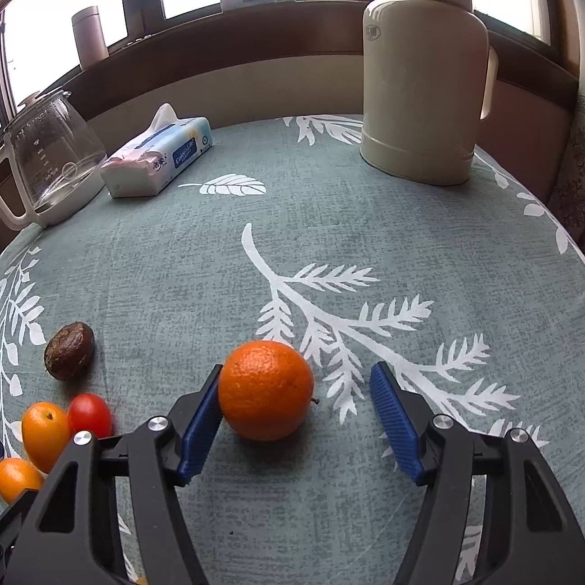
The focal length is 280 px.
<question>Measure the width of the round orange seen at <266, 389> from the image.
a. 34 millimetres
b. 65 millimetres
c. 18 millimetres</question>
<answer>a. 34 millimetres</answer>
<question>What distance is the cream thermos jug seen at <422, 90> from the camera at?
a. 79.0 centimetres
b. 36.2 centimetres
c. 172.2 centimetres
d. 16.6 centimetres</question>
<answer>d. 16.6 centimetres</answer>
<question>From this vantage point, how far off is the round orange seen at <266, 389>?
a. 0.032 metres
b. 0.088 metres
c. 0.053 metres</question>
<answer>b. 0.088 metres</answer>
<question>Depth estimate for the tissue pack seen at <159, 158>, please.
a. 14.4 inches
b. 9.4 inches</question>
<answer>b. 9.4 inches</answer>
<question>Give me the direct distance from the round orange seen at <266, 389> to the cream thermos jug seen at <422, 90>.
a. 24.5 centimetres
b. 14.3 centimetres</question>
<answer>a. 24.5 centimetres</answer>
